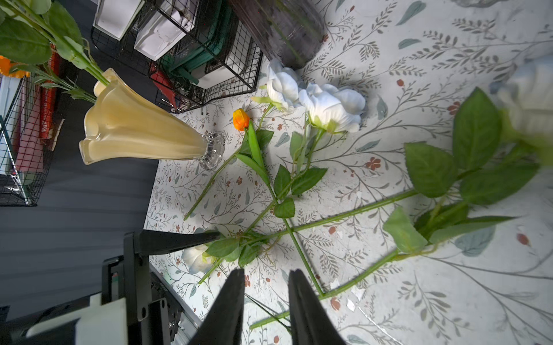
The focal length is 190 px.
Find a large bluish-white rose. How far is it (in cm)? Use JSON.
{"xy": [335, 107], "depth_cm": 22.8}
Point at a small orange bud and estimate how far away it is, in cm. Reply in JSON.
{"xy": [240, 119], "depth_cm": 38.0}
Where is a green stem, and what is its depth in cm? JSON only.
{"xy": [390, 256], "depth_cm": 20.1}
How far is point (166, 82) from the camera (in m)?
0.514
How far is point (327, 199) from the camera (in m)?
0.266
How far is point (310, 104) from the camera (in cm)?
25.2
